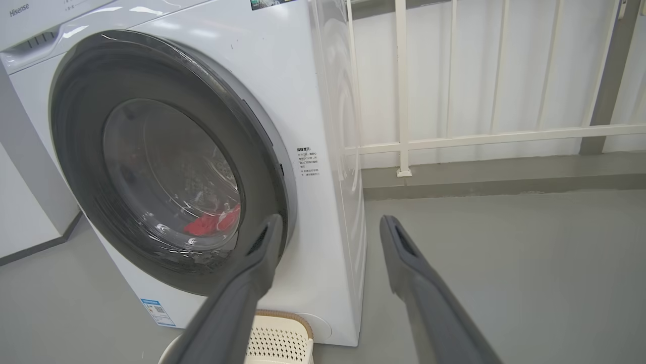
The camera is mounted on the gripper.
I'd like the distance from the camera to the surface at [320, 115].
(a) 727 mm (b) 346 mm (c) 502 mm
(b)

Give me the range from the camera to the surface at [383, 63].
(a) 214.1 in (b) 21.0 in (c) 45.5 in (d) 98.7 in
(c)

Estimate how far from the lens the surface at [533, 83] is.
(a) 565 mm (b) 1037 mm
(b)

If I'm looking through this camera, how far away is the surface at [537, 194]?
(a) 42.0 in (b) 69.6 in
(a)

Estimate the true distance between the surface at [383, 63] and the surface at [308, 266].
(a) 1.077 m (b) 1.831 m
(a)

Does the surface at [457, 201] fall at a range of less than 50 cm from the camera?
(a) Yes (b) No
(b)

